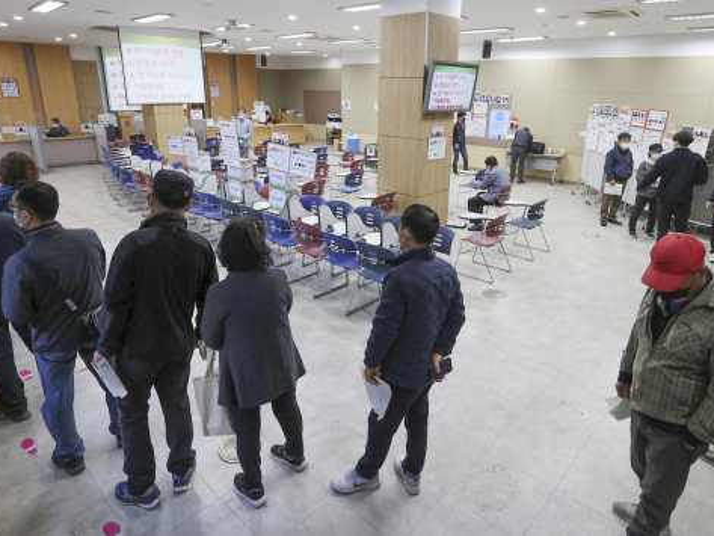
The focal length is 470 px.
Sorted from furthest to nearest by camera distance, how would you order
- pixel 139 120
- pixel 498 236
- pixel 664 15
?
pixel 139 120
pixel 664 15
pixel 498 236

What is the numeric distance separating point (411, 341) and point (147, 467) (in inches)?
64.9

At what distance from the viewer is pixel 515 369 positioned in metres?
4.18

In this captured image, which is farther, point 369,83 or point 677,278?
point 369,83

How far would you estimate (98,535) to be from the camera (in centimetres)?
259

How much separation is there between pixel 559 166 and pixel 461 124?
117 inches

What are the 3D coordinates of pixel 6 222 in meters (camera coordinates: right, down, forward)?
(-2.24, -0.29, 3.14)

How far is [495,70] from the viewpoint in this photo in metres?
13.8

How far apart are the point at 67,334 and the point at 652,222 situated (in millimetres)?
8576

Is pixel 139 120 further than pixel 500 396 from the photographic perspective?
Yes

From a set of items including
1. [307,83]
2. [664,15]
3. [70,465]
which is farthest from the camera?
[307,83]

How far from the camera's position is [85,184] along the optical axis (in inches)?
469

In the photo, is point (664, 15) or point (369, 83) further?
point (369, 83)

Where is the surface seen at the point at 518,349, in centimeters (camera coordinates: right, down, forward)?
(156, 79, 451)

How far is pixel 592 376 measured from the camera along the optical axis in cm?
406

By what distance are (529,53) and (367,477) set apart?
13.3 meters

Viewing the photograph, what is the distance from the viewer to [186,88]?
11536mm

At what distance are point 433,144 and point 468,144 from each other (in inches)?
344

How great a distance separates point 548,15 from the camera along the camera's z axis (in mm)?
8573

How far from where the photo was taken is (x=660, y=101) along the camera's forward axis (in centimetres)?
1096

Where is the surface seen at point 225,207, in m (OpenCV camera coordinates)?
(-1.87, -0.86, 6.88)

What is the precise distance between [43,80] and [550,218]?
52.4 ft

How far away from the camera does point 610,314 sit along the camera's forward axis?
206 inches
